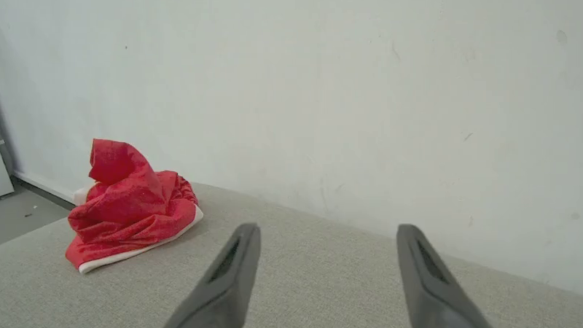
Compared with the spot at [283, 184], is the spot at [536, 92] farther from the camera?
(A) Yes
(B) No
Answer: (B) No
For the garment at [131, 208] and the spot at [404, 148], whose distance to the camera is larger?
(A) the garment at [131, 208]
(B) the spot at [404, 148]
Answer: (B) the spot at [404, 148]
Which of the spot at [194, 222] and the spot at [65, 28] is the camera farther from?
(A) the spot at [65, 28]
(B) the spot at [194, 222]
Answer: (A) the spot at [65, 28]
